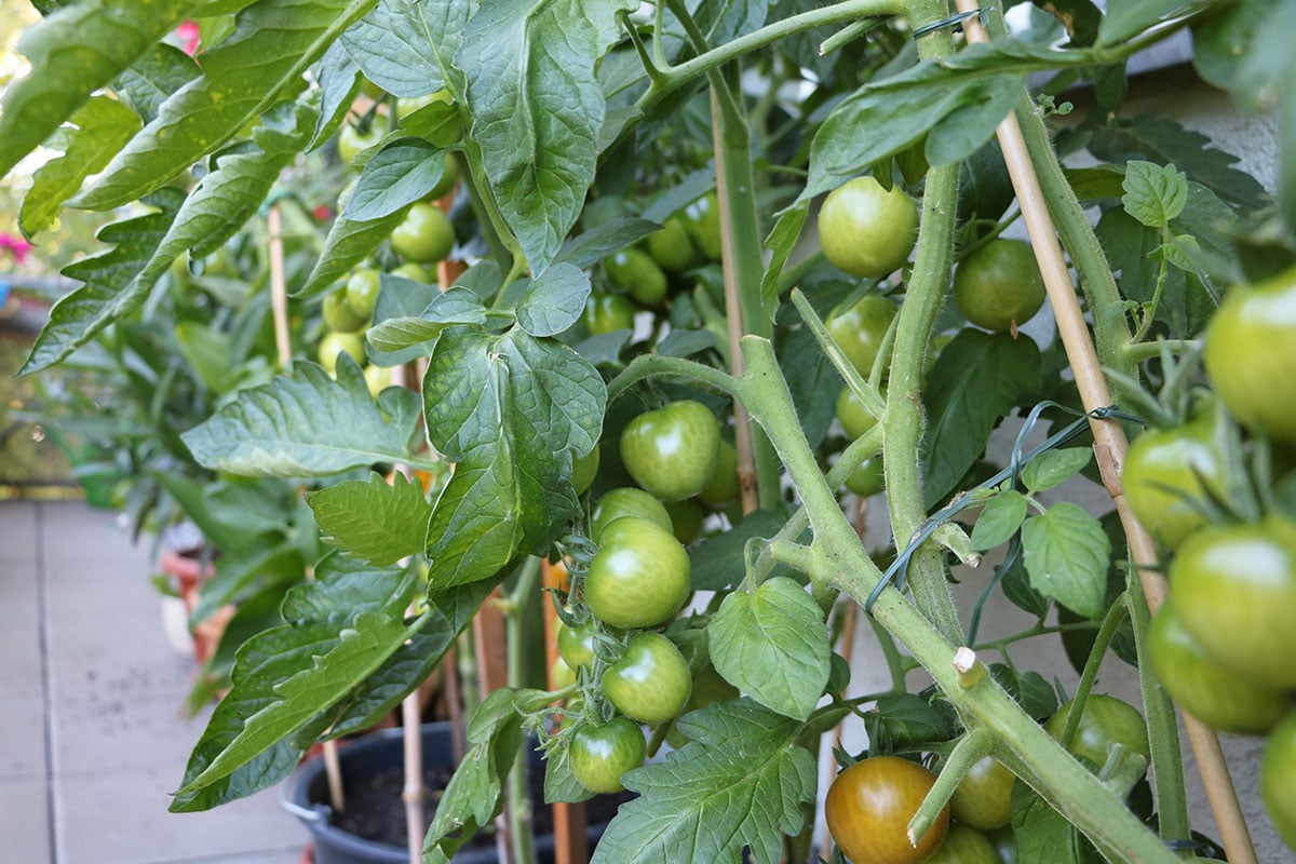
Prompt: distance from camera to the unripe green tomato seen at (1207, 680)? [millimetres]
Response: 390 mm.

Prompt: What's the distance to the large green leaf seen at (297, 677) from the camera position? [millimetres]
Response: 607 mm.

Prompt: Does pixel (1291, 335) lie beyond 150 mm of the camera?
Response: Yep.

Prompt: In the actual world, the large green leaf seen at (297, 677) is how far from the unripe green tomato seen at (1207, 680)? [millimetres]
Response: 356 mm.

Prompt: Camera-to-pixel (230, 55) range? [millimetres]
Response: 556 mm.

